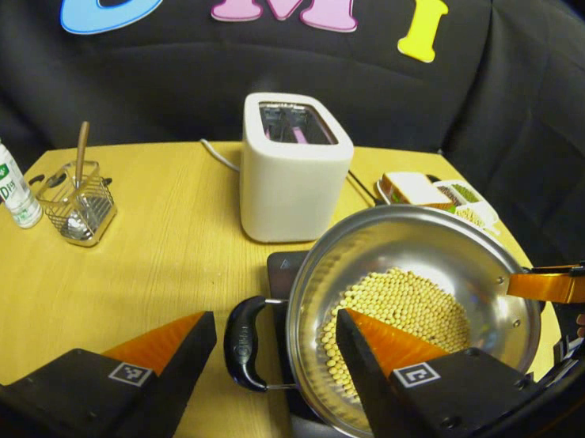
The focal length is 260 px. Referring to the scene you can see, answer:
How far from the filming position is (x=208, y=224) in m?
0.36

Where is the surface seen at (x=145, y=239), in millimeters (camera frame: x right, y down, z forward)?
(-210, 38, 319)

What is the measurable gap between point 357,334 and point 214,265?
238mm

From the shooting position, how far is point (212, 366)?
214 mm

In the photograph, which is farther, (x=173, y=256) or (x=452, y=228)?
(x=173, y=256)

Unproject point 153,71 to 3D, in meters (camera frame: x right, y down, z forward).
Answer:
(-0.323, -0.390, 0.432)

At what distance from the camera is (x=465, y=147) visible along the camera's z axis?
0.77m

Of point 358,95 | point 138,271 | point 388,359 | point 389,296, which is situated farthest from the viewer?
point 358,95

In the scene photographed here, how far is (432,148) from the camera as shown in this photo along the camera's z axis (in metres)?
0.82

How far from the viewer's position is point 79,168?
264 mm

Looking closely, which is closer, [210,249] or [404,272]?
[404,272]

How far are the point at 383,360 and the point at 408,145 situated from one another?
0.86m

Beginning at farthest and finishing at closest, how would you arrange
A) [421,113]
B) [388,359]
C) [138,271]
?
1. [421,113]
2. [138,271]
3. [388,359]

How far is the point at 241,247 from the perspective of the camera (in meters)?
0.34

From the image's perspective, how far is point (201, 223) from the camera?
360 millimetres

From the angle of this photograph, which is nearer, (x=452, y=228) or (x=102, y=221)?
(x=452, y=228)

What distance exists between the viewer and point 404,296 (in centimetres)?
23.9

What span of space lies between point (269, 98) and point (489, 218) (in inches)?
19.48

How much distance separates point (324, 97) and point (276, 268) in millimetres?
538

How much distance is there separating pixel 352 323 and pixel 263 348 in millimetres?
152

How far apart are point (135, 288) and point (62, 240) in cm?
18.5

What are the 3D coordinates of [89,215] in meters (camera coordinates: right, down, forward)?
(-0.285, 0.000, 0.275)

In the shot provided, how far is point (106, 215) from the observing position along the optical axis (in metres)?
0.31
